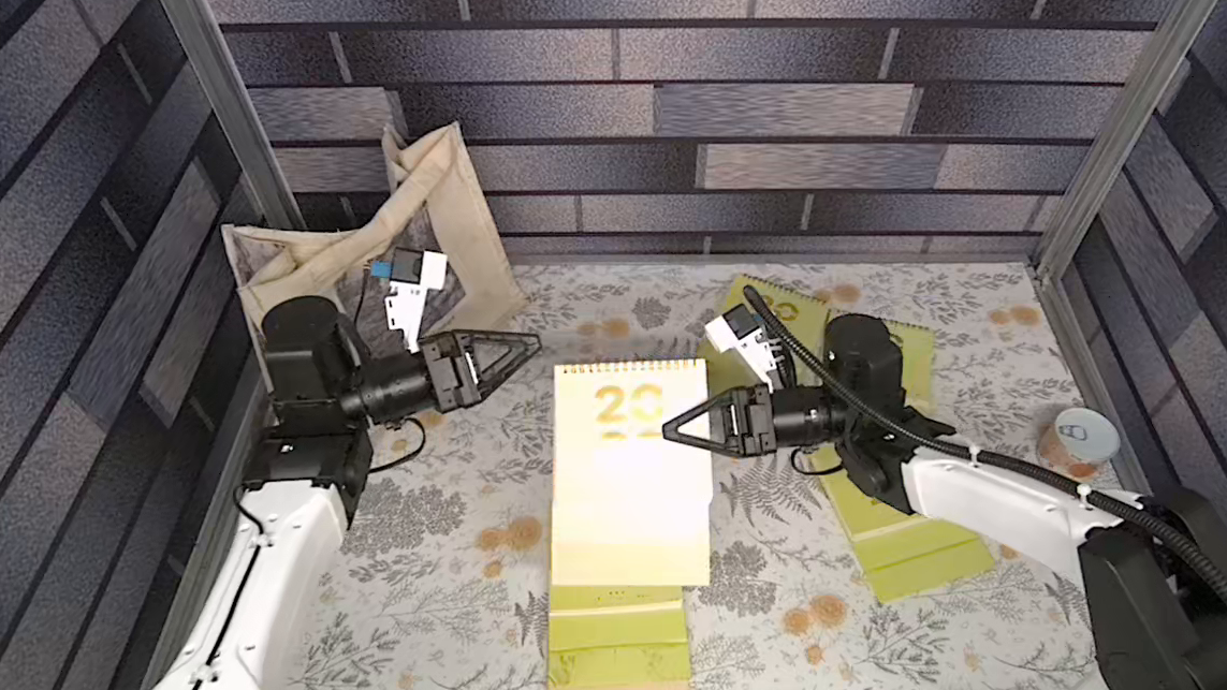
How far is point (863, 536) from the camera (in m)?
0.933
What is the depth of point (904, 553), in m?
0.926
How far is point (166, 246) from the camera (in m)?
0.914
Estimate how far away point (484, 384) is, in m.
0.657
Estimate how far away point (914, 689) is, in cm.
83.3
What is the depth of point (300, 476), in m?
0.567
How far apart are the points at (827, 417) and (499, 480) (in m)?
0.455
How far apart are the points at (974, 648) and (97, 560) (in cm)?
93.8
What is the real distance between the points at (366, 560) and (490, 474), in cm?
17.5
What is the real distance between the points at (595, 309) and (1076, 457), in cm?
66.8
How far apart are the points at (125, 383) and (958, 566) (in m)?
0.960
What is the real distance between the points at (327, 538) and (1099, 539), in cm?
51.9
